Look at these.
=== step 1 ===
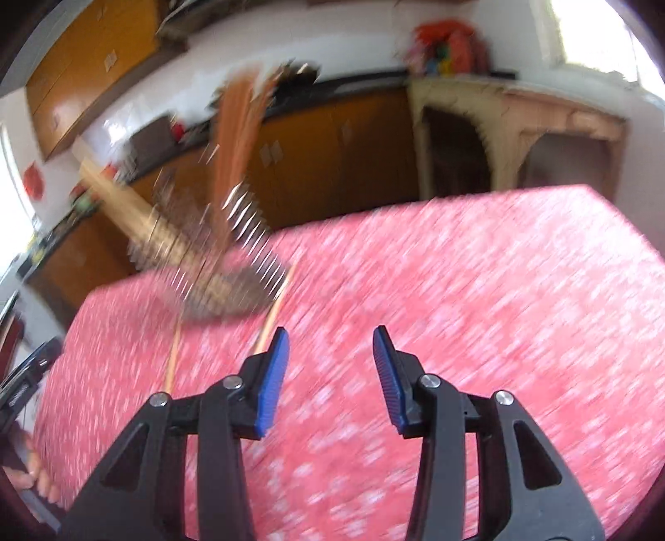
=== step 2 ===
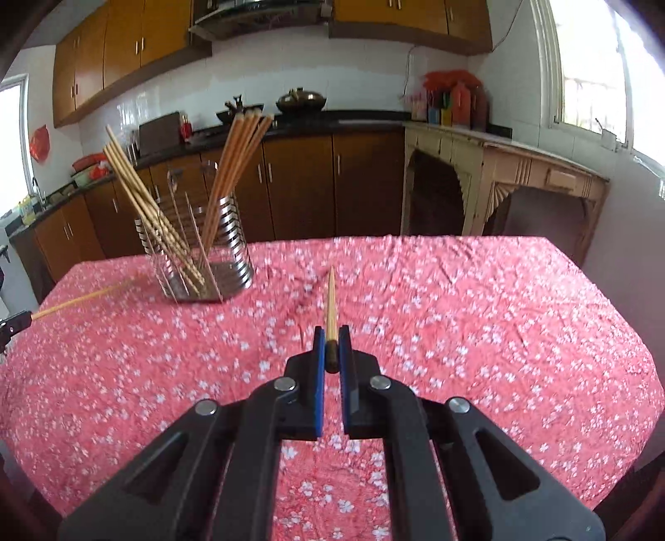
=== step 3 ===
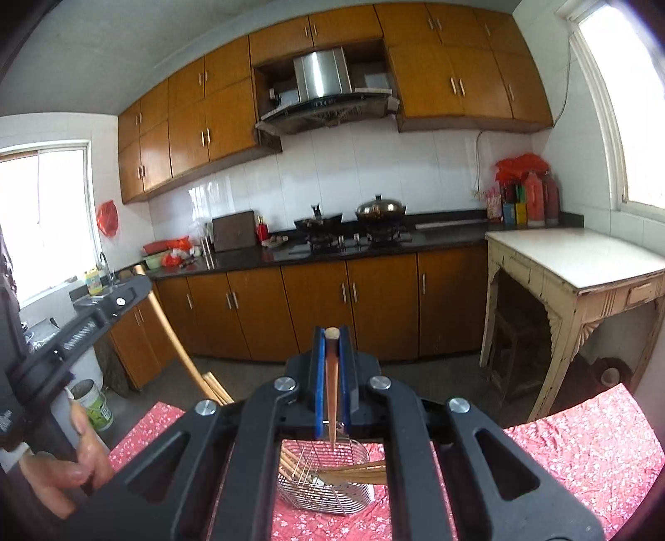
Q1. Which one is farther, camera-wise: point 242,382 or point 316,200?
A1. Point 316,200.

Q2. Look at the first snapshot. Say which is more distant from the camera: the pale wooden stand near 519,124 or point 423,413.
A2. The pale wooden stand near 519,124.

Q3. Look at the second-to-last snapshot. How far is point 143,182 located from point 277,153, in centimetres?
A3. 89.4cm.

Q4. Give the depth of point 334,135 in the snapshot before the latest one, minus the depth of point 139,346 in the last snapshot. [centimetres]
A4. -20.6cm.

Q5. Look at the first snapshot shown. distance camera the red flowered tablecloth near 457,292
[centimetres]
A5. 23.3cm.

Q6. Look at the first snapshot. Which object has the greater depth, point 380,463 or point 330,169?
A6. Point 330,169.

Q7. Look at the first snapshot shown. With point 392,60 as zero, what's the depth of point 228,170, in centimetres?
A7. -112.2cm.

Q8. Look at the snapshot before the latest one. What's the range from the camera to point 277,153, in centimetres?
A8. 123.8cm.

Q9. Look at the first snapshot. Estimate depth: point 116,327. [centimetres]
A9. 30.9cm.

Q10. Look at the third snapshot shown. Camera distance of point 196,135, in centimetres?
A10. 145.5cm.

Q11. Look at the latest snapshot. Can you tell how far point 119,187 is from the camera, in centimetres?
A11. 170.4cm.

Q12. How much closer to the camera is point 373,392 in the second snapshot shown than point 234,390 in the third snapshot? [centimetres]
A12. 134.1cm.

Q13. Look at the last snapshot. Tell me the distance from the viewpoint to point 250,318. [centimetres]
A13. 155.9cm.

